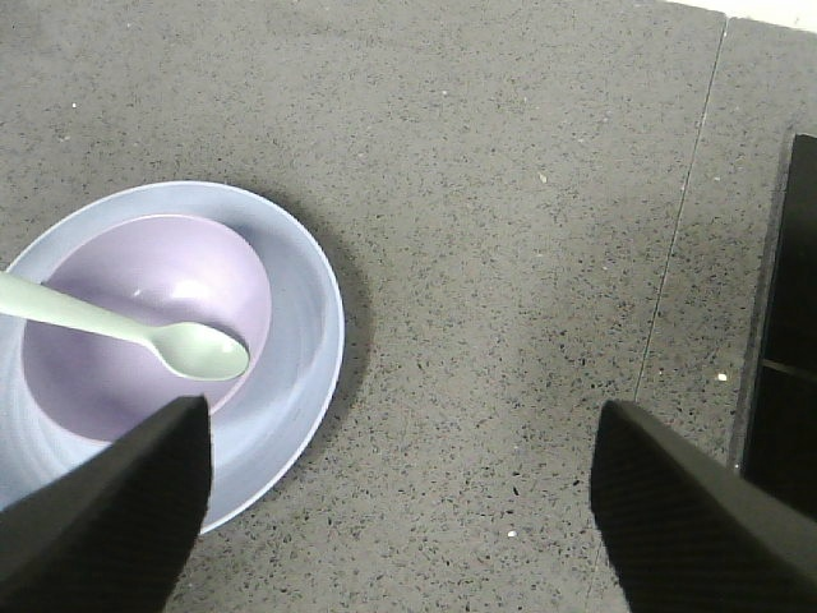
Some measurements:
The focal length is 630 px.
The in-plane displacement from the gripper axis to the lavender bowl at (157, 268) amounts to 15.7 cm left and 6.1 cm down.
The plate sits 26.7 cm from the gripper's fingertips.
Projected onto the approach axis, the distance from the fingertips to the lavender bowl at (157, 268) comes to 28.0 cm.
